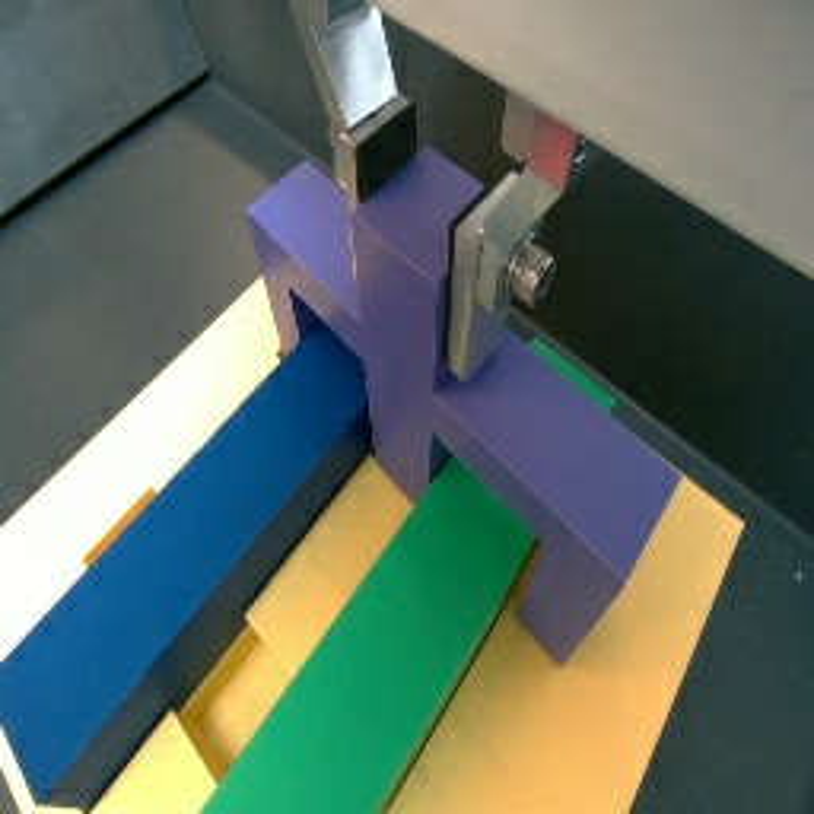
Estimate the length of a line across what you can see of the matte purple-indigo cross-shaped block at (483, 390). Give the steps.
Physical size: about 15.3 cm
Edges: (300, 169), (631, 568)
Size in pixels = sqrt((631 - 300)^2 + (568 - 169)^2) = 518 px
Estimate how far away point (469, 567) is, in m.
0.17
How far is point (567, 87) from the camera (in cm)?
7.3
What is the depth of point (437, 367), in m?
0.14
